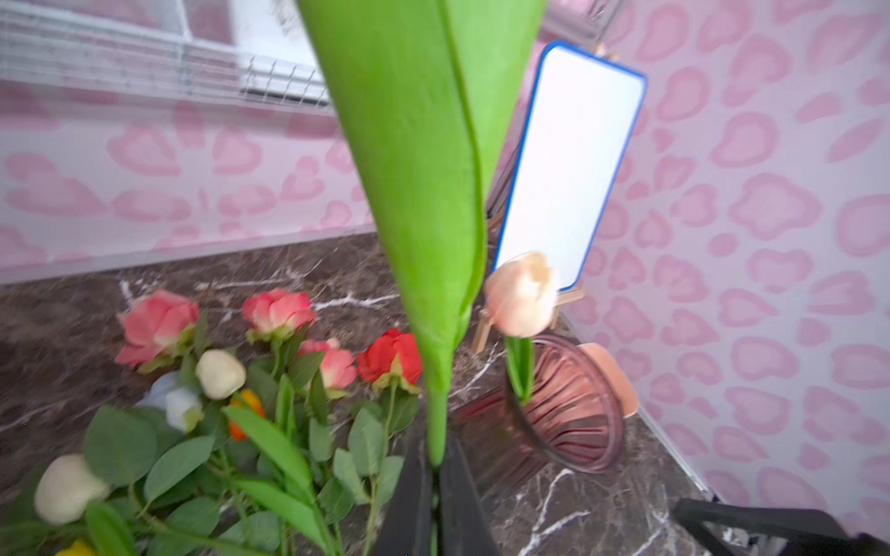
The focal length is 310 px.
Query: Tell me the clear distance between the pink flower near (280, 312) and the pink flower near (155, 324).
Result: About 4 centimeters.
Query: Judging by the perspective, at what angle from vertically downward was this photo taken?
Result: About 47 deg.
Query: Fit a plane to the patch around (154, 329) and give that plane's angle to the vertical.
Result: About 64 deg.
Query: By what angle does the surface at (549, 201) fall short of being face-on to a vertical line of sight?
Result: About 65 deg.
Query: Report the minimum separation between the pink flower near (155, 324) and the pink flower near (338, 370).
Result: About 11 centimeters.
